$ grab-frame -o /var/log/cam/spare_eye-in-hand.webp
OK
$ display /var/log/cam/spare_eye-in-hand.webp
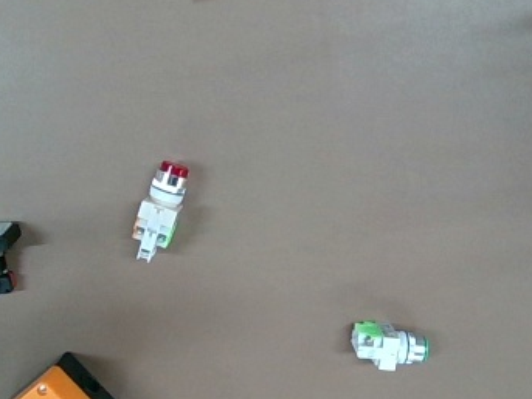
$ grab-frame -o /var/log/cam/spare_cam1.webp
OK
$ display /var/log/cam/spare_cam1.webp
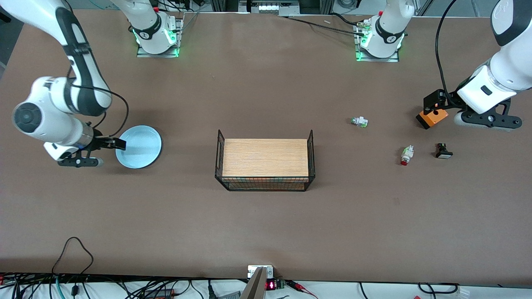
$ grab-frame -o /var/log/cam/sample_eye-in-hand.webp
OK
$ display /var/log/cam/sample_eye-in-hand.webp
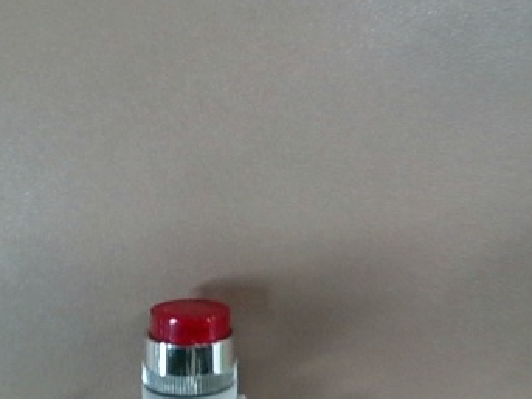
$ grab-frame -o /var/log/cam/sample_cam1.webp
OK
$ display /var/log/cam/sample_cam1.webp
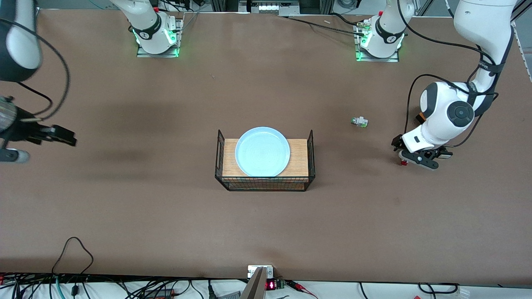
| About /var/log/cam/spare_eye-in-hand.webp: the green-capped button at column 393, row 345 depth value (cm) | 50 |
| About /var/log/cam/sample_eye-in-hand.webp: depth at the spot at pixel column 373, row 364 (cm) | 19 |
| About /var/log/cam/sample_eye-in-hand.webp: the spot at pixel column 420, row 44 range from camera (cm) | 18 |
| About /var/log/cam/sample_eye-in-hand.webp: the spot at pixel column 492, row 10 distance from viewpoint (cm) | 18 |
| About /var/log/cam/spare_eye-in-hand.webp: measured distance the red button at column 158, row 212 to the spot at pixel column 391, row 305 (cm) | 22 |
